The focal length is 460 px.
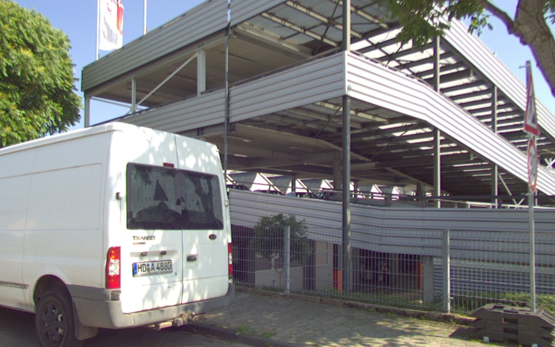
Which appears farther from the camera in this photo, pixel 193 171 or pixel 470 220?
pixel 470 220

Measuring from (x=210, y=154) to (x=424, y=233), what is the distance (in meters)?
7.31

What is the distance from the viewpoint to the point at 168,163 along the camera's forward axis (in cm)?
469

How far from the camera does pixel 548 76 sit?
711 cm

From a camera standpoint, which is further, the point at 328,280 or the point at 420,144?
the point at 328,280

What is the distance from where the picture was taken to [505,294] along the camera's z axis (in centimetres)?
916

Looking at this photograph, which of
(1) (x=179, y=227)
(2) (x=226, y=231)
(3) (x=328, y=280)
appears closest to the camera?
(1) (x=179, y=227)

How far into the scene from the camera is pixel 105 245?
398 cm

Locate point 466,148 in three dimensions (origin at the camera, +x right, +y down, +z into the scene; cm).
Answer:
(664, -84, 1755)

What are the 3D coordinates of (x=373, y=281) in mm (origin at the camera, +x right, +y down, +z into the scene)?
(5818, 6502, 29074)

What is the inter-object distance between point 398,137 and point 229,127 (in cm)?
626

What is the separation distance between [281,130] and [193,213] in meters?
11.4

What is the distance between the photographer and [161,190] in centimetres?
452

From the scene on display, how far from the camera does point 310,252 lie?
8485mm

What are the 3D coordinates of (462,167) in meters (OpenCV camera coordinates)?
(7.76, -0.21, 20.84)

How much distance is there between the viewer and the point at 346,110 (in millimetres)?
13676

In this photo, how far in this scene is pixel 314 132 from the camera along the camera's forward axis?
683 inches

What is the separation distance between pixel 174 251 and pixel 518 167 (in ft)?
64.9

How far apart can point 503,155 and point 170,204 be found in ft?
59.3

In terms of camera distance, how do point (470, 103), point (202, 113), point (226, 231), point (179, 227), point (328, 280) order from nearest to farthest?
1. point (179, 227)
2. point (226, 231)
3. point (202, 113)
4. point (470, 103)
5. point (328, 280)

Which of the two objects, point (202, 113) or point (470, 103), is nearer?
point (202, 113)

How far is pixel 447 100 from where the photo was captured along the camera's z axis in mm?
15995

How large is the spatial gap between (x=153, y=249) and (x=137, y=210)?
436mm
